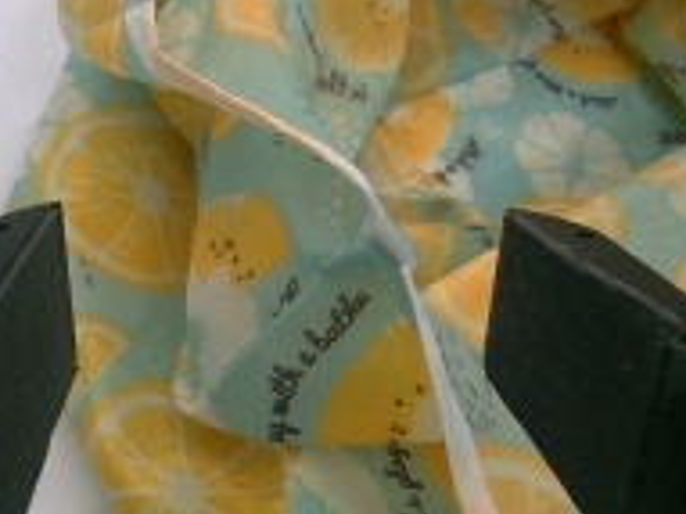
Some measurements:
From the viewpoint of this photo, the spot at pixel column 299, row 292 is 130 mm away.
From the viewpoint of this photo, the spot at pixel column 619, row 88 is 285 mm away.
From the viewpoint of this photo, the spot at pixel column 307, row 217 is 130 mm away.
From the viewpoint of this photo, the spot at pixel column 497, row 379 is 123 mm away.
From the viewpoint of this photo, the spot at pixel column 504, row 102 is 262 mm away.
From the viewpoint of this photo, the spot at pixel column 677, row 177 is 190 mm away.
